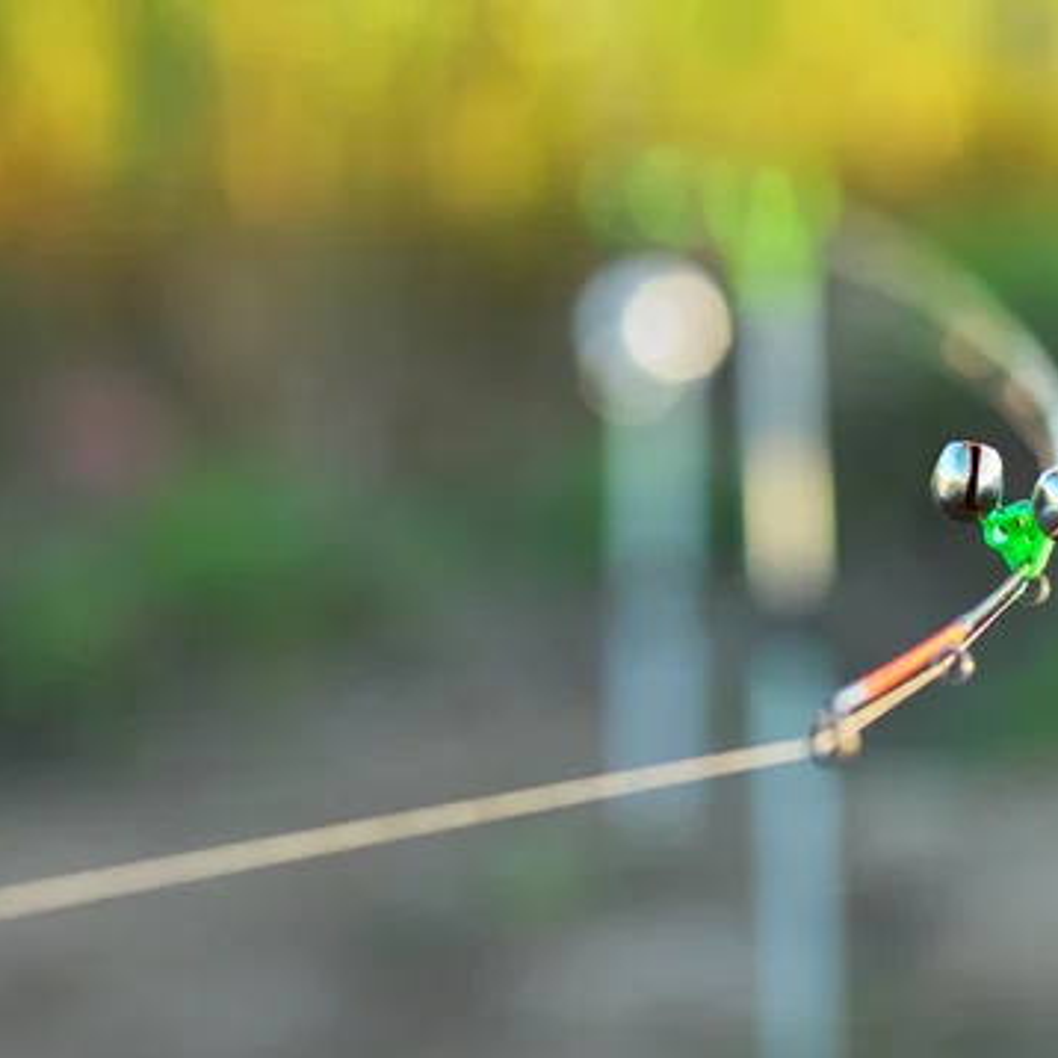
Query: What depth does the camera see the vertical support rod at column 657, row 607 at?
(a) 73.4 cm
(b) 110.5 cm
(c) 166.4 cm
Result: (b)
